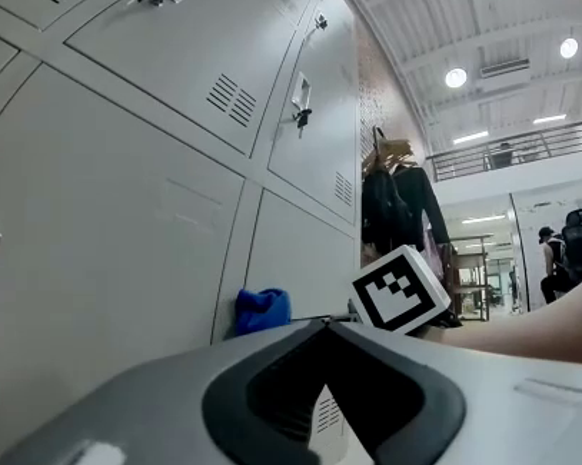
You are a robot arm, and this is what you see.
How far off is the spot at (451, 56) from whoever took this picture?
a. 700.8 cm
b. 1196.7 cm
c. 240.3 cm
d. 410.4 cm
c
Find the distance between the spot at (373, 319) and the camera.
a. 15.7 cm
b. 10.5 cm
a
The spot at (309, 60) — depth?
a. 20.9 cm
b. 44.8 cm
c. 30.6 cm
b
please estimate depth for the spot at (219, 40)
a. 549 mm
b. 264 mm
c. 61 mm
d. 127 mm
b
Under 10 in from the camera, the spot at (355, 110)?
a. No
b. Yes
a
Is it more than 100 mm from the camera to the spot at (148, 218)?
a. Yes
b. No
a
